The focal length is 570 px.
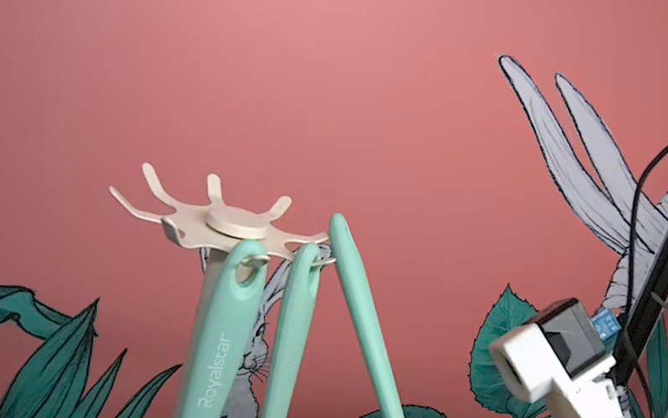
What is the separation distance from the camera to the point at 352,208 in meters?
0.71

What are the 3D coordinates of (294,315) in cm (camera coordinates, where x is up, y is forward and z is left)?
(-4.5, 25.9, 1.6)

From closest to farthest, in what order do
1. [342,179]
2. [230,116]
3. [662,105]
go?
[230,116] → [342,179] → [662,105]

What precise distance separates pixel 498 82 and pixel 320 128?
0.24 m

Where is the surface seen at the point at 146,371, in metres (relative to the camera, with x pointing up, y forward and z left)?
(-0.177, 0.680, 0.208)

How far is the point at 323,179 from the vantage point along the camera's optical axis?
27.11 inches

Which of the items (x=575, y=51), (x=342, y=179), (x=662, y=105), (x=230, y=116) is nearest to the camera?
(x=230, y=116)

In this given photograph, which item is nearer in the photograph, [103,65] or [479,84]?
[103,65]

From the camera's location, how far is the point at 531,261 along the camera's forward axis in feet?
2.71

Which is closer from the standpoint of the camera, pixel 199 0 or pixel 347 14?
pixel 199 0

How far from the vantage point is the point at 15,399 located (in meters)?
0.64

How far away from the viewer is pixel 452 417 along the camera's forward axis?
34.06 inches

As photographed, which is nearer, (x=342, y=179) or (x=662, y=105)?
(x=342, y=179)

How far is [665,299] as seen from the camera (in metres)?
0.90

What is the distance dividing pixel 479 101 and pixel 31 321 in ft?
1.80

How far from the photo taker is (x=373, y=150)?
0.70 metres

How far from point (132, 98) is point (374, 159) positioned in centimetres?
26.3

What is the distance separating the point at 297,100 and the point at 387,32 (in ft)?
0.41

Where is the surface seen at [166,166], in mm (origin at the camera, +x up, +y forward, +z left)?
(37, 626, 164)

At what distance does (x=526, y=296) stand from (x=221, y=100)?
1.696 ft

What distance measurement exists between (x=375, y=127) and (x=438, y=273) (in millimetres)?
219

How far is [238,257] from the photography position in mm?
242

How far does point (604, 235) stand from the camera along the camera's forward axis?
85.7 centimetres
